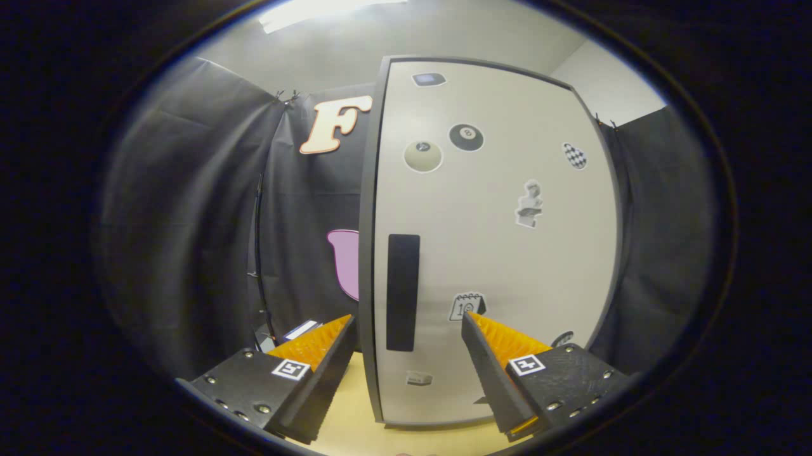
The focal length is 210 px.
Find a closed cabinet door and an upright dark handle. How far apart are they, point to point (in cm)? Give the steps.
Closed cabinet door: at (495, 253), depth ~ 20.9 cm
Upright dark handle: at (402, 291), depth ~ 21.4 cm
Difference across the image ~ 11.0 cm
Depth difference = 21.4 - 20.9 = 0.5 cm
Distance = sqrt(difference across the image**2 + depth difference**2) = sqrt(11.0**2 + 0.5**2) = 11.0 cm
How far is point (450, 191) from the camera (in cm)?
21.0
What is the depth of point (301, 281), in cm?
68.9
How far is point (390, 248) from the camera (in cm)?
21.3
